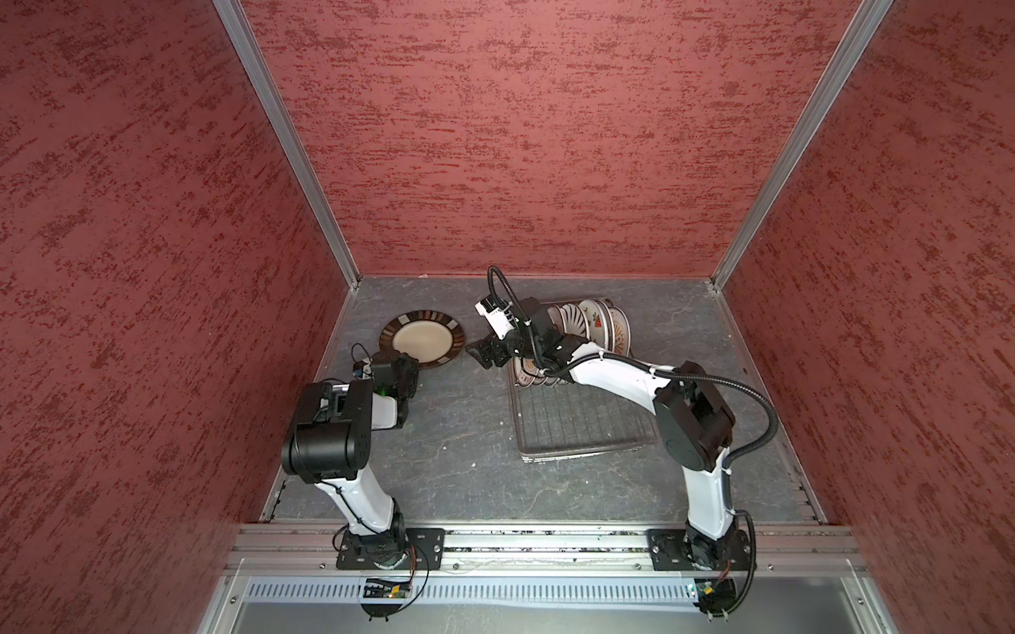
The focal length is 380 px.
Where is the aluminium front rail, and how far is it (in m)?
(483, 562), 0.738 m
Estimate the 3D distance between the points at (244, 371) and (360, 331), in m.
0.354
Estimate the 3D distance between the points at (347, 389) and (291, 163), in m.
0.690
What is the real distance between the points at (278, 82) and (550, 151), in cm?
62.2
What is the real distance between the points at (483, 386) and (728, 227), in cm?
85.9
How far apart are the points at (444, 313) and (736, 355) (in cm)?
85.0
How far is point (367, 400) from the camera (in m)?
0.535
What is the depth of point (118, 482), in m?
0.534
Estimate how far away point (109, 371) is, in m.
0.524
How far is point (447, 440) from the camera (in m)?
0.895
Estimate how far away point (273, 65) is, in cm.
81.2
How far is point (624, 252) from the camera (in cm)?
120.7
